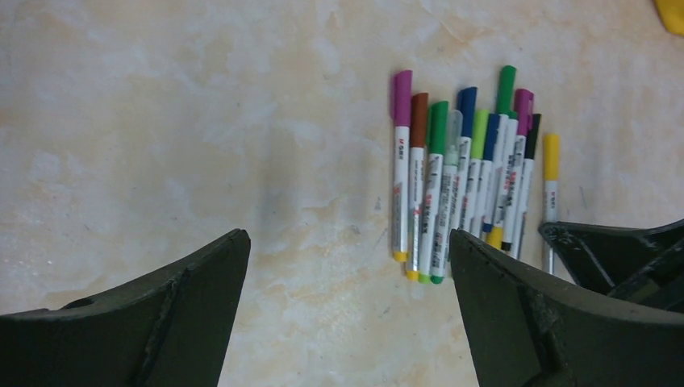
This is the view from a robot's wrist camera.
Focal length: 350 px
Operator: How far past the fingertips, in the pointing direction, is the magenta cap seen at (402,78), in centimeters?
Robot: 14.6 cm
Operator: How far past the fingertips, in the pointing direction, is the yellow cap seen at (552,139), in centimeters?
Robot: 16.3 cm
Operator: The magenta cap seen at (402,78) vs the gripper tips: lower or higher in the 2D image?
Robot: higher
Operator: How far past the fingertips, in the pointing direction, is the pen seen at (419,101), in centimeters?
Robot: 13.8 cm
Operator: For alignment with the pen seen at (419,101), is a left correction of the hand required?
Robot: no
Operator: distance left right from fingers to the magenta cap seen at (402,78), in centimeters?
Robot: 4.0 cm right
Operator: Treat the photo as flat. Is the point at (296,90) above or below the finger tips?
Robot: above
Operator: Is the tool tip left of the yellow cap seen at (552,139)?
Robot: yes
